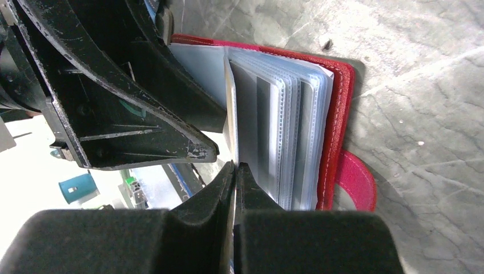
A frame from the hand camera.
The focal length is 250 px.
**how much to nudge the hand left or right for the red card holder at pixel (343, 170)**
Best guess: 5.3 centimeters to the right.

